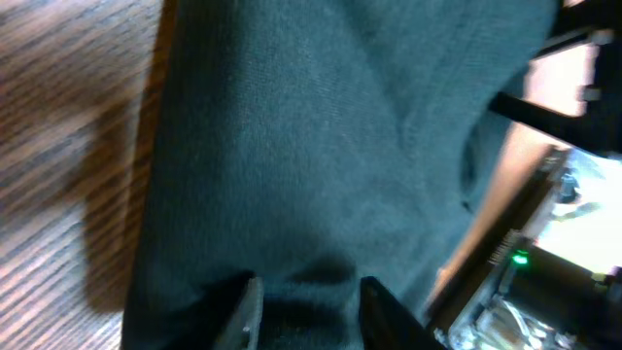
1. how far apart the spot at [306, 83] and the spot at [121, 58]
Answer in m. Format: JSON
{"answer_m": 0.058}
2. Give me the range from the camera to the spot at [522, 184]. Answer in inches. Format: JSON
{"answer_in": 13.6}
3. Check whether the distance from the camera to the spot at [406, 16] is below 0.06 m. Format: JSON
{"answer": false}
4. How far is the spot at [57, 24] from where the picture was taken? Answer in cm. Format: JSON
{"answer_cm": 7.7}
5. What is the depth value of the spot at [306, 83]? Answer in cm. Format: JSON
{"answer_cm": 11.4}
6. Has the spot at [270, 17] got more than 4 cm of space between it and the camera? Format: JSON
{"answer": true}
